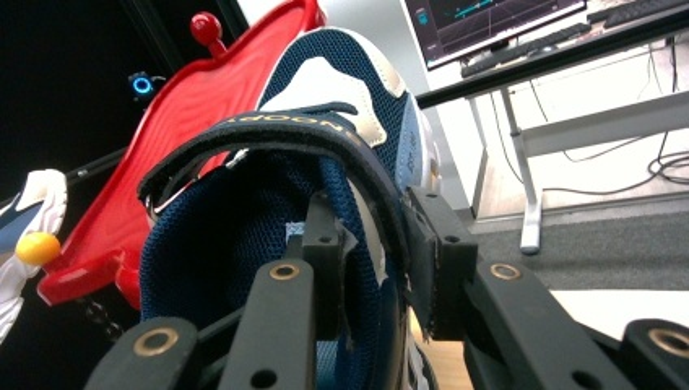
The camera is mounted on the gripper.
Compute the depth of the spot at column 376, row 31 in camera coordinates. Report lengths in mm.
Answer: Approximately 1549 mm.
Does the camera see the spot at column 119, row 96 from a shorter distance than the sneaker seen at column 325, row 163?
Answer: no
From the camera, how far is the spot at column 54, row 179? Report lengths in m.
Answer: It's roughly 0.401 m from the lens.
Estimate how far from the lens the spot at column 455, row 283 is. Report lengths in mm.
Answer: The camera is 77 mm from the spot at column 455, row 283.
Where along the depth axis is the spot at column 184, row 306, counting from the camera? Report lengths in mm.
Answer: About 105 mm.
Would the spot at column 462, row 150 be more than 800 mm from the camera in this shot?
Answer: yes
